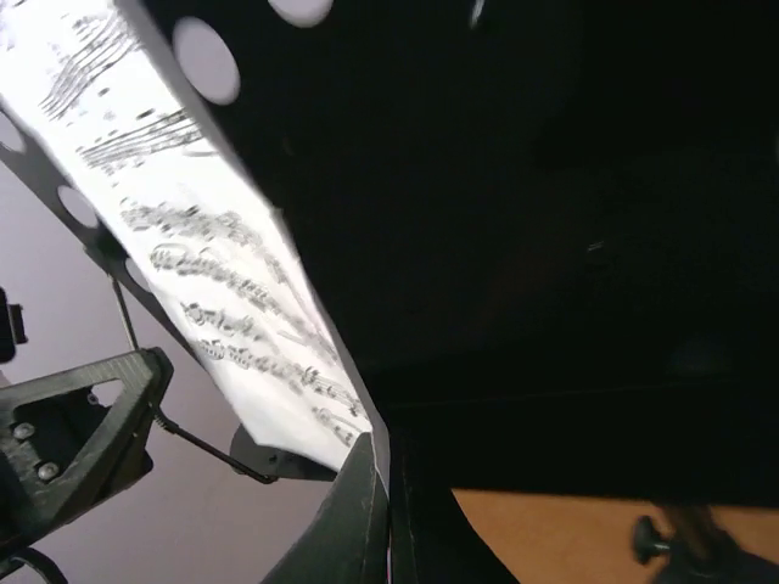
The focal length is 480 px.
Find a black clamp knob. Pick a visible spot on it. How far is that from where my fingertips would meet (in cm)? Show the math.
Where the fingertips would meet: pixel (389, 458), depth ≈ 9.5 cm
Black clamp knob: pixel (650, 544), depth ≈ 28.5 cm
Forward = object depth − fingertip depth = 28.5 − 9.5 = 19.0 cm
Right of the fingertips ≈ 15.8 cm
Down from the fingertips ≈ 12.0 cm
Straight-line distance = √(forward² + right² + down²) = √(19.0² + 15.8² + 12.0²) = 27.5 cm
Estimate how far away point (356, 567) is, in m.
0.052
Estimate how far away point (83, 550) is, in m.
0.599
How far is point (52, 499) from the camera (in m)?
0.202
